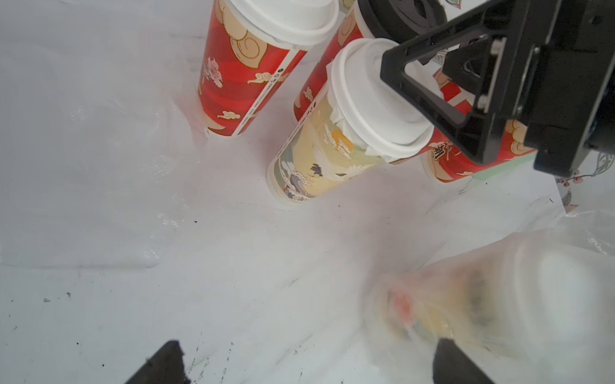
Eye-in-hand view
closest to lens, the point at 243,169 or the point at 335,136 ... point at 335,136
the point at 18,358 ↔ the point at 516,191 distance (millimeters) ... 719
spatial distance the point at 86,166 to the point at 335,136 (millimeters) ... 214
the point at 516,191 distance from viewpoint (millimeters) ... 597
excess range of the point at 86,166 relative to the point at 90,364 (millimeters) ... 36
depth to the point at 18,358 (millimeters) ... 214
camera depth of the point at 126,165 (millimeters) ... 281
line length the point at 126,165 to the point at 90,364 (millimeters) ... 149
